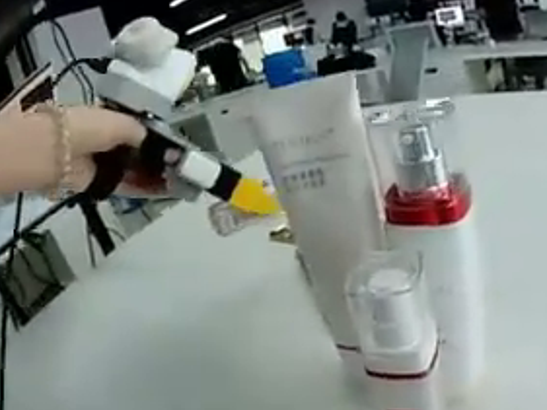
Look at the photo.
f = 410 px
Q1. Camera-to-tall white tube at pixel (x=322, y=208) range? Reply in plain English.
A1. Measured from the camera, the tall white tube at pixel (x=322, y=208) is 8.2 in away.

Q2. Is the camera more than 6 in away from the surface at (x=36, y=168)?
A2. Yes.

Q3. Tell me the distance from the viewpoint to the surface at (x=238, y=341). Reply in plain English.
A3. The surface at (x=238, y=341) appears at a camera distance of 13.4 in.

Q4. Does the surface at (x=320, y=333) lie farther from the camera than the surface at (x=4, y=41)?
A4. No.

